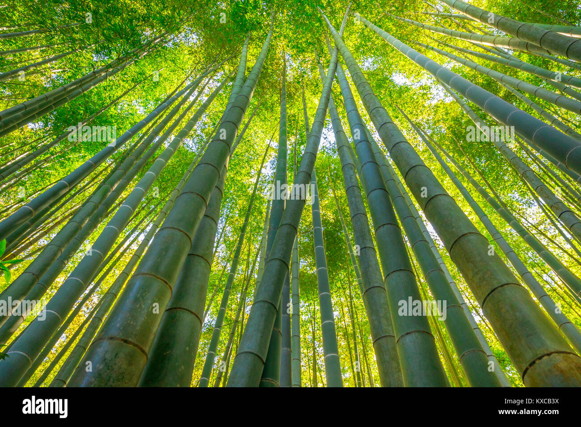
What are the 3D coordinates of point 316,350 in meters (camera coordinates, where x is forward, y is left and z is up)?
(8.34, -0.77, -4.06)

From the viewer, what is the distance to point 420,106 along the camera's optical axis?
8430 mm

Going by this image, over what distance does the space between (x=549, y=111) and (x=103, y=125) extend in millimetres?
11219

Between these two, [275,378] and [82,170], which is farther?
[82,170]

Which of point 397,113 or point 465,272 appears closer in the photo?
point 465,272

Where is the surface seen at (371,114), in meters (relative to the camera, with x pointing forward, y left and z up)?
(2.60, -0.75, 0.91)

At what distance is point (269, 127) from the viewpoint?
8.28 m

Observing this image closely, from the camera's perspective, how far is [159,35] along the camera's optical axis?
20.1ft

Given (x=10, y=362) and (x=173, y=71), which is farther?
(x=173, y=71)

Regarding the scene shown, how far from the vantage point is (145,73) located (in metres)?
7.60

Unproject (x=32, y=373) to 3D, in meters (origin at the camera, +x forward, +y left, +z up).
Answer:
(3.31, 3.02, -1.88)

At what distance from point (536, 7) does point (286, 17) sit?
17.3ft

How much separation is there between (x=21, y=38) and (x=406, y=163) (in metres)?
8.75

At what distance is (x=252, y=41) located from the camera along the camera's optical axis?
21.0 ft

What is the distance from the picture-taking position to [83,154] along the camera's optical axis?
25.1 ft

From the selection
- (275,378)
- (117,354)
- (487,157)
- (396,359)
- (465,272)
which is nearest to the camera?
(117,354)

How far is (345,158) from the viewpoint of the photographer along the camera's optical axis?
130 inches

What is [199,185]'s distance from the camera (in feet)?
5.96

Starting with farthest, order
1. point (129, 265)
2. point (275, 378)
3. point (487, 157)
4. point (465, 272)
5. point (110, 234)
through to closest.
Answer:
point (487, 157)
point (129, 265)
point (110, 234)
point (275, 378)
point (465, 272)

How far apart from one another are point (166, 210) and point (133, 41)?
301cm

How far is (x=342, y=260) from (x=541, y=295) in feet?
14.7

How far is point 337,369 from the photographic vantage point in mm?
2934

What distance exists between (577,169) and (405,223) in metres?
1.14
